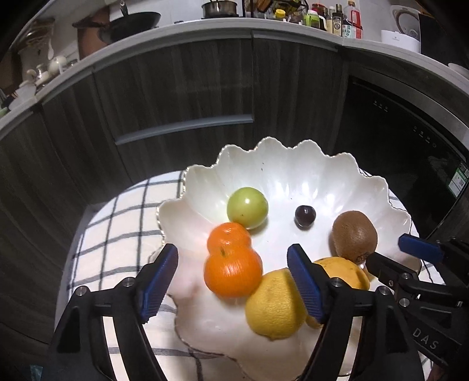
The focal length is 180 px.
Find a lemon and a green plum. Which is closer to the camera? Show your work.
Lemon: pixel (275, 311), depth ~ 11.0 cm
Green plum: pixel (248, 207), depth ~ 19.5 cm
Comparison: 11.0 < 19.5
Answer: lemon
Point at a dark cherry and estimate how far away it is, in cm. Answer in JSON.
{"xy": [305, 213], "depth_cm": 20.6}
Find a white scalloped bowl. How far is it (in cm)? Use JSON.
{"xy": [292, 178], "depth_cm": 26.0}
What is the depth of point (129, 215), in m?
0.26
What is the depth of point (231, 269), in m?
0.12
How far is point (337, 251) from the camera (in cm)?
16.7
